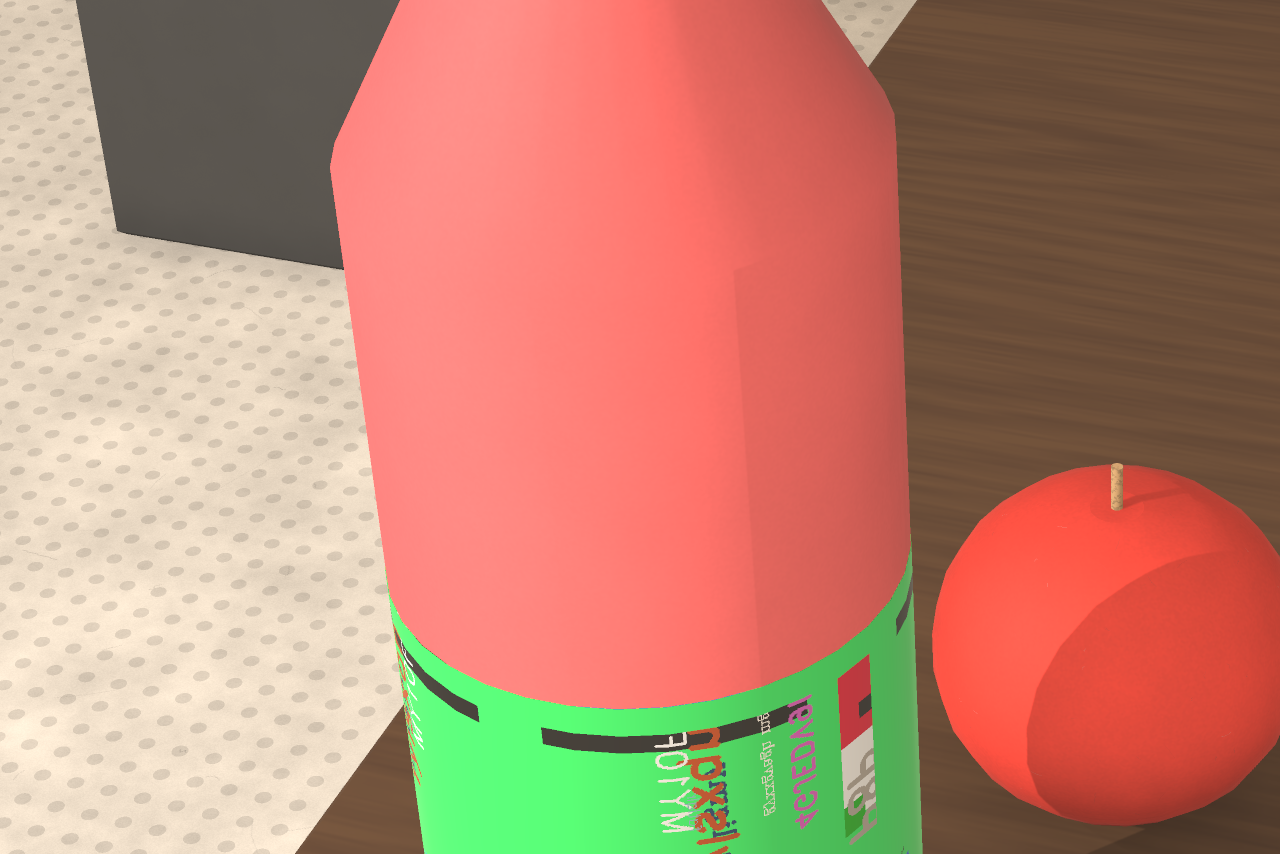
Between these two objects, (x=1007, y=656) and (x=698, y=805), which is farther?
(x=1007, y=656)

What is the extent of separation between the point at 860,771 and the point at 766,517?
62 mm

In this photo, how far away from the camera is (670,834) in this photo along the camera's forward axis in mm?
579

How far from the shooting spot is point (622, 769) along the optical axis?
57.1 centimetres

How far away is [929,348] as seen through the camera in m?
0.93

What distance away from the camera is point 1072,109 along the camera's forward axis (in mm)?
1024

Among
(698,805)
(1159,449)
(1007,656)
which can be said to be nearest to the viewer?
(698,805)

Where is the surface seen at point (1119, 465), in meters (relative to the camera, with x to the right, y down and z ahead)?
(0.098, 0.008, 0.736)

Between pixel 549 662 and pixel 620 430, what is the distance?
1.86 inches

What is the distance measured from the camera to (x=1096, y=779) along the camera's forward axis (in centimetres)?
73.3

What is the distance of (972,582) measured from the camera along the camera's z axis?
29.31 inches

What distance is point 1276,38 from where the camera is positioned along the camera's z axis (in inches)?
41.32

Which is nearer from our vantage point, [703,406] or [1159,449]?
[703,406]

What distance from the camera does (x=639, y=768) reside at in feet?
1.87

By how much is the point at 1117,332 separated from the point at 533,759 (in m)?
0.39

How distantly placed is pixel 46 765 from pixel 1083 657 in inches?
47.20

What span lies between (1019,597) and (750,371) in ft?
0.70

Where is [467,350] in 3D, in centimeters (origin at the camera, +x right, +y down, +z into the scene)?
(-2.6, -1.1, 53.4)

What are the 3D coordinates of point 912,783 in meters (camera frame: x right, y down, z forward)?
(0.047, 0.061, 0.613)

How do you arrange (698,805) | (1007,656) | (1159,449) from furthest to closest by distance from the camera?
(1159,449)
(1007,656)
(698,805)

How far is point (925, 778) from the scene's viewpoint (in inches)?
30.90

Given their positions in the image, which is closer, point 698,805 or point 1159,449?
point 698,805

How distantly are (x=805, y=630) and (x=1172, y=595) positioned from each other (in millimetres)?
180
